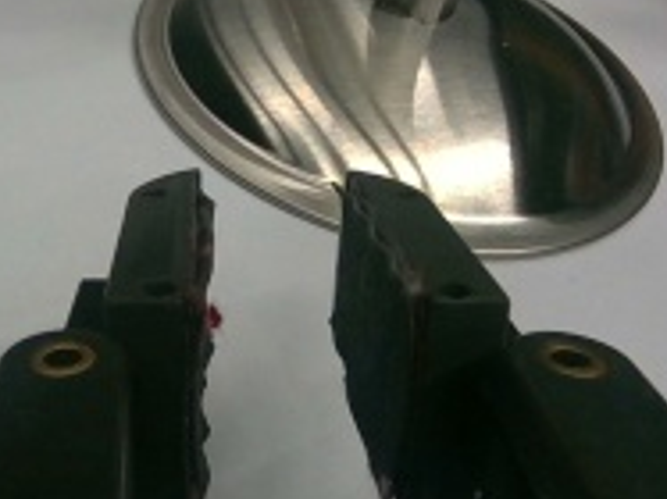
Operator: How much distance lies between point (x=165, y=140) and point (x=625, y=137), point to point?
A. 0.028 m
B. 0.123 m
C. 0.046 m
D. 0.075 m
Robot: B.
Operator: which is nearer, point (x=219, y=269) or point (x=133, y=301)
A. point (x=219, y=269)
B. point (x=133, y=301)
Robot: B.
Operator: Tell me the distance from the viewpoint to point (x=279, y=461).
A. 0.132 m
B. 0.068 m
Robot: A.
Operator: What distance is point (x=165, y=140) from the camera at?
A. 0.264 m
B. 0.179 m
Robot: B.
